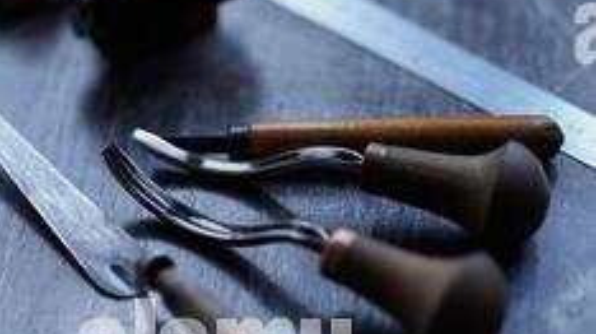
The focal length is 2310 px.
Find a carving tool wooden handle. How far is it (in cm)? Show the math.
Pixel: (411, 133)
Edges: (245, 138), (561, 133)
Size in pixels = √((561 − 245)² + (138 − 133)²) = 316 px
Physical size ≈ 9.3 cm
Depth = focal length × physical size ÷ size in pixels = 2310 × 9.3 ÷ 316 = 68.0 cm
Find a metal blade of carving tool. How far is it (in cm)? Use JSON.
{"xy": [62, 205], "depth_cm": 67.9}
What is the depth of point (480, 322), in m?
0.619
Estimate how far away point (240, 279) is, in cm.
66.5
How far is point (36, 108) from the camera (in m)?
0.728
